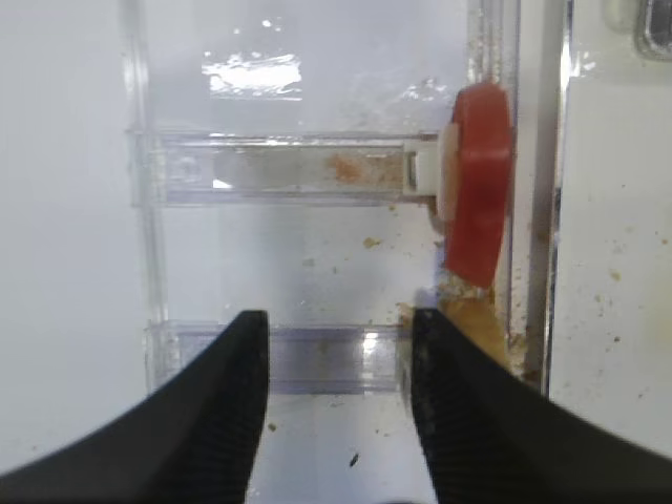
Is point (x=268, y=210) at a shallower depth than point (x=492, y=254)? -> Nope
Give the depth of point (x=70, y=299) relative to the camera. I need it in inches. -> 10.7 inches
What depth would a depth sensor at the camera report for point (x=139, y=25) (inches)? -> 9.8 inches
